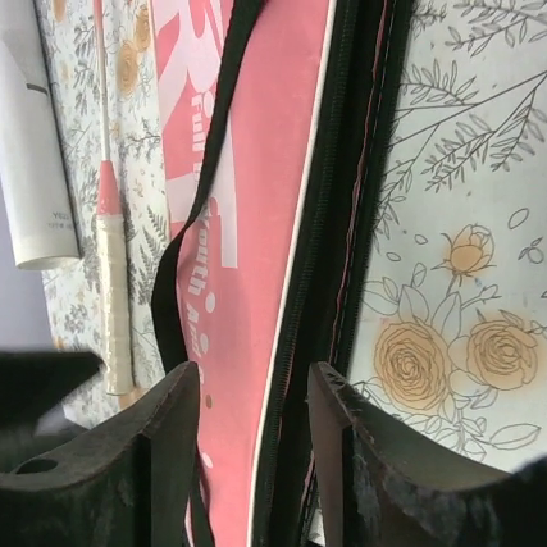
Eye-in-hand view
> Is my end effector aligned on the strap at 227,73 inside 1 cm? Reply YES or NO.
NO
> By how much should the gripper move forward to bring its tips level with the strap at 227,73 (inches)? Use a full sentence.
The approach-axis offset between the TCP and the strap at 227,73 is 5.8 in.
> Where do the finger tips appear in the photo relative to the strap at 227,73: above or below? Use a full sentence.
The finger tips appear below the strap at 227,73 in the photo.
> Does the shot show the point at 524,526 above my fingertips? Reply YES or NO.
NO.
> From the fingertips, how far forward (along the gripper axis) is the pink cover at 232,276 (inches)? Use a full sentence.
The approach-axis offset between the TCP and the pink cover at 232,276 is 3.9 in.
